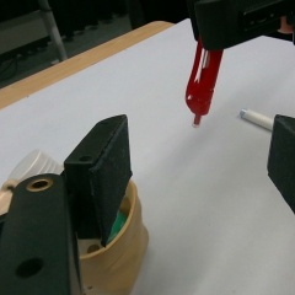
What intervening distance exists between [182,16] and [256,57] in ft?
3.458

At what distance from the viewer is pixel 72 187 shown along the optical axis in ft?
0.260

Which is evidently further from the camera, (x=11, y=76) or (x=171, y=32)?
(x=11, y=76)

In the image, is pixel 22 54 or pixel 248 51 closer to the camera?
pixel 248 51

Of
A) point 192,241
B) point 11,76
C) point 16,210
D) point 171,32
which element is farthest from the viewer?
point 11,76

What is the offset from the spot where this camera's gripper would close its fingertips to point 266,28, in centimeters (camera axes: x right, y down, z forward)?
(3.9, -5.3, 1.7)

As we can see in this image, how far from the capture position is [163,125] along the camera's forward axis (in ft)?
1.096

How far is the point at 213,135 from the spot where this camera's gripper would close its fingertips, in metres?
0.212

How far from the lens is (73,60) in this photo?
54.0cm

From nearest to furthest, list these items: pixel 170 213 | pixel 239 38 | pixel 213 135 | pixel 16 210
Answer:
pixel 16 210
pixel 239 38
pixel 170 213
pixel 213 135

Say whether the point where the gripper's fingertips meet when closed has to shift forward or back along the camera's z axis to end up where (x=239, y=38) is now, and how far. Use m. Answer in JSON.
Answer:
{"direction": "forward", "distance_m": 0.018}

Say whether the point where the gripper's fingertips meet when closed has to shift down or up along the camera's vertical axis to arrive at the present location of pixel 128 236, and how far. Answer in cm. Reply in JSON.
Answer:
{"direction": "down", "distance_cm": 5.7}

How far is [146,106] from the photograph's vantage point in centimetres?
36.9

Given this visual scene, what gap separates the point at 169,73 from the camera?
1.408 ft

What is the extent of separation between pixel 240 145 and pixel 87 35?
2.340 metres

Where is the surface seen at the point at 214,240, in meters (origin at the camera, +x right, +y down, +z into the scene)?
(0.056, 0.077, 0.216)

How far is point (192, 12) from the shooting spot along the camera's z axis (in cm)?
13.4

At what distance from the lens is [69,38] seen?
2308 millimetres

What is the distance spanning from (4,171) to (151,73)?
25.1 centimetres

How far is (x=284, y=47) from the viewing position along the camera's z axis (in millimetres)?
460

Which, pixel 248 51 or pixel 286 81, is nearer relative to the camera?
pixel 286 81

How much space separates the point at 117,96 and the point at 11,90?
0.201 m

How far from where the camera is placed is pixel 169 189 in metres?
0.261

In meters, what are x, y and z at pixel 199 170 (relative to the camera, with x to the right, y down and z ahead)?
(0.055, 0.024, 0.274)

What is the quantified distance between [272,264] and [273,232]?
0.028 m

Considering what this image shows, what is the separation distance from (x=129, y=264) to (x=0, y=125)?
28.5 centimetres

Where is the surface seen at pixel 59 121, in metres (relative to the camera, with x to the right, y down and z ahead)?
(-0.113, -0.035, 0.366)
